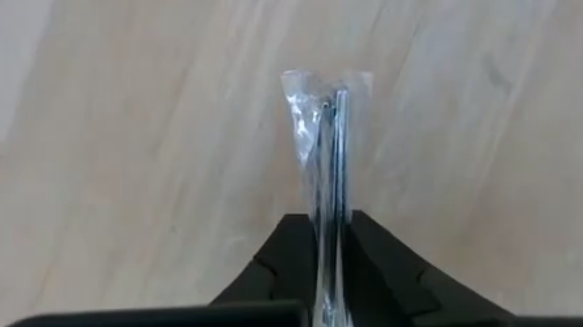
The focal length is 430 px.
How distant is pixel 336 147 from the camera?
0.12 metres

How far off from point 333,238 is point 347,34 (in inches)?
2.42

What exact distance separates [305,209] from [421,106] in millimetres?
45

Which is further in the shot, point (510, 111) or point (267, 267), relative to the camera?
point (510, 111)

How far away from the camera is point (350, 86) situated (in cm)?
12.3

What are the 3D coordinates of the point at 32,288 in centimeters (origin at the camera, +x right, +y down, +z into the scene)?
(-8.1, 3.9, 13.3)

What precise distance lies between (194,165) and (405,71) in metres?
0.07

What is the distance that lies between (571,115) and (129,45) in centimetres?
13.2

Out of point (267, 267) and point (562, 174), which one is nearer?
point (267, 267)

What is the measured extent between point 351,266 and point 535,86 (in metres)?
0.08

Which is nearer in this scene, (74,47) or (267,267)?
(267,267)

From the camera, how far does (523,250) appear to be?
0.411 feet

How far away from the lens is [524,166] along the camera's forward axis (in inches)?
4.85

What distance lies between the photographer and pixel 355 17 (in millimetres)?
122

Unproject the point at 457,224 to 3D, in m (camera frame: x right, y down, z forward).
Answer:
(0.049, 0.018, 0.125)

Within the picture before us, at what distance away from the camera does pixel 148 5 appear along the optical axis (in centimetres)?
12.5

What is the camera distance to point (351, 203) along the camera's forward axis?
12.6cm

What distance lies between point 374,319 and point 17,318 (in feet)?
0.39

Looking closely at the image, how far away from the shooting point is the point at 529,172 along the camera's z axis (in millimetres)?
123

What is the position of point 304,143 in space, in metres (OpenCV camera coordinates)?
(0.004, -0.006, 0.123)

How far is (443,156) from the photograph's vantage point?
0.407 ft
